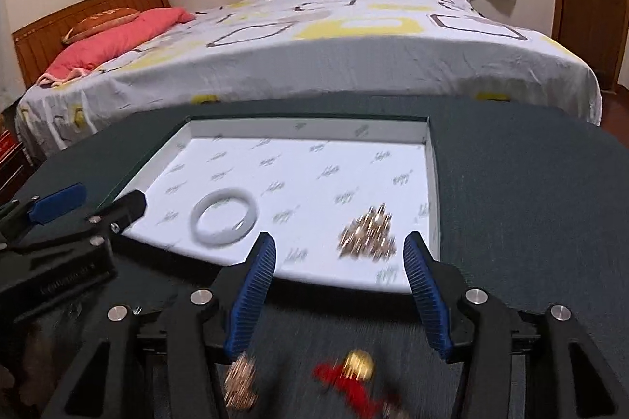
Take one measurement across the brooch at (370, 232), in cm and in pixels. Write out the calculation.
Actual span: about 4.2 cm
Edge pixels: (338, 236), (390, 230)
Span in the image = sqrt((390 - 338)^2 + (236 - 230)^2) = 52 px
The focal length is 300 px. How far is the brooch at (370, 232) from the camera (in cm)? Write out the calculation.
Distance from the camera = focal length * actual span / span in the image = 300 * 4.2 / 52 = 24.2 cm
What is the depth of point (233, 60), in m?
0.55
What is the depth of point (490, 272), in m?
0.20
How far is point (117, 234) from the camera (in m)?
0.13
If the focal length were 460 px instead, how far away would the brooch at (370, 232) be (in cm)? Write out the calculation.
Distance from the camera = focal length * actual span / span in the image = 460 * 4.2 / 52 = 37.2 cm
